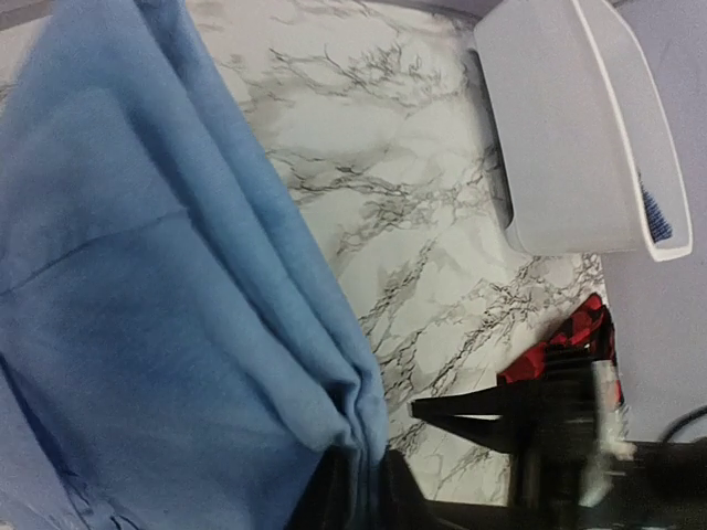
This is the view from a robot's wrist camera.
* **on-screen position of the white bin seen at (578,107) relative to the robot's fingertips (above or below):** Above.
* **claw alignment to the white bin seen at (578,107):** Right by 7.7in; up by 4.3in.
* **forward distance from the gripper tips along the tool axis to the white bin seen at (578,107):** 9.8in.
